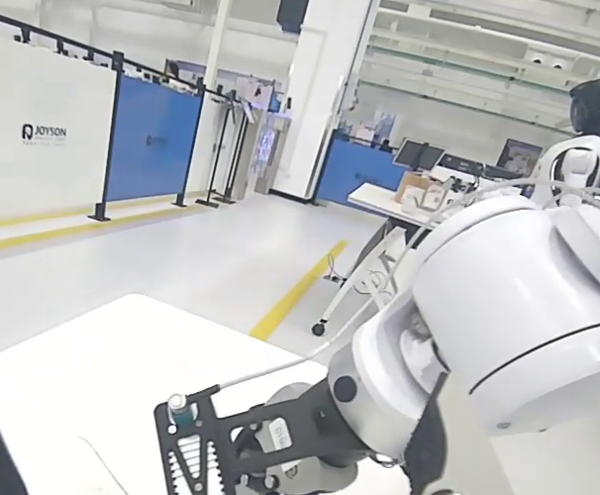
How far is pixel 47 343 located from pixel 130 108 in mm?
3172

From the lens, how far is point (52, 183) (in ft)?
9.433

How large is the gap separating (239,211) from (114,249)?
214.9 centimetres

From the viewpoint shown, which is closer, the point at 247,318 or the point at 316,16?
the point at 247,318

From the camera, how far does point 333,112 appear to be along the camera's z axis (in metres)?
5.161

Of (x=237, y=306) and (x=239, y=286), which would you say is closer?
(x=237, y=306)

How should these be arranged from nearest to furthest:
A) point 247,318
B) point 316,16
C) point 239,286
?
point 247,318 < point 239,286 < point 316,16

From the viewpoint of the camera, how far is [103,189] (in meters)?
3.357

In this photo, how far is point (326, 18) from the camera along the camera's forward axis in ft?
16.324

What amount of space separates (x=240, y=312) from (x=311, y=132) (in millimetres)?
3037

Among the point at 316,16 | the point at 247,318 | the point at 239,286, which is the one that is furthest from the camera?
the point at 316,16

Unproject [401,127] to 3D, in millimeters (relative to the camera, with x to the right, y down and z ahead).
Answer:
(1074, -1284, 5939)

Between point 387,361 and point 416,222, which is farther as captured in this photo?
point 416,222

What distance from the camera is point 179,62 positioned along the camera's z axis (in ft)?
17.946

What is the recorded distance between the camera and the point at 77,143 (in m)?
2.994

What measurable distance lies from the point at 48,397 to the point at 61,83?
275.9cm

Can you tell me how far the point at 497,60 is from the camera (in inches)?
221.00

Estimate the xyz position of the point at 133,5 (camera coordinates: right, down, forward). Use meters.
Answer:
(-1.783, -2.588, 5.358)

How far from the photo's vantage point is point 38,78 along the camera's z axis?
2.577 meters

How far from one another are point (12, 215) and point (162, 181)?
158.3 centimetres

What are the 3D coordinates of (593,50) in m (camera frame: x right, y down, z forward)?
(2.826, -1.883, 5.568)

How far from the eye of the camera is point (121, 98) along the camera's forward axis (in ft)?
10.902

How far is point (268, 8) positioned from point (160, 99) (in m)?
2.329
